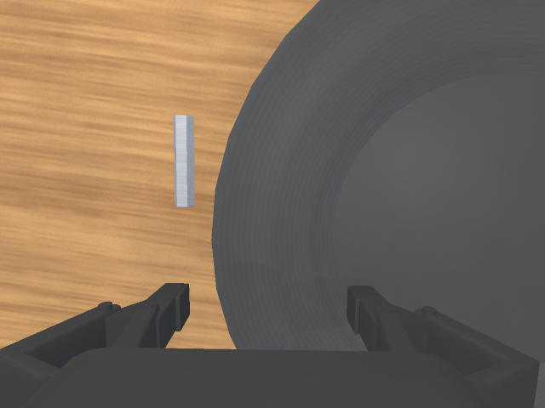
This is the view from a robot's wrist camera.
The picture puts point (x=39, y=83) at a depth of 137 mm.
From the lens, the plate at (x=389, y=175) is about 137 mm away.
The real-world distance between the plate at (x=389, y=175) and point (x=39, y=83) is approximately 165 mm.
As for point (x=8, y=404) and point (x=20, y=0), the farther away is point (x=20, y=0).
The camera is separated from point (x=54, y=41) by 135 mm.
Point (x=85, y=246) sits 148 mm from the camera.
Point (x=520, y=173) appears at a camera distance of 137 mm.
